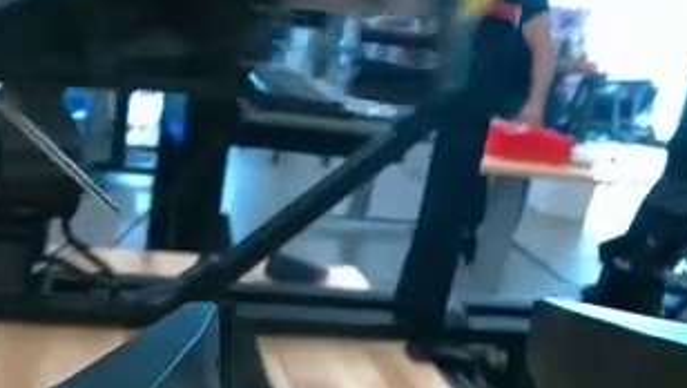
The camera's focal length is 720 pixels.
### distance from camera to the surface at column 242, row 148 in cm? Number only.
115.6

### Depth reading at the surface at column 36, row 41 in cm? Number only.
17.2

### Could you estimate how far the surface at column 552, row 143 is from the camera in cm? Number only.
240.1

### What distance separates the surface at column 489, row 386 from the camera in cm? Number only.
69.9

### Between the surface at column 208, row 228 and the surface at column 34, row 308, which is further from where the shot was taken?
surface at column 208, row 228

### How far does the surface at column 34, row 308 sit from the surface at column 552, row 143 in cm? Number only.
207.4

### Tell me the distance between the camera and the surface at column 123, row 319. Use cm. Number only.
58.6

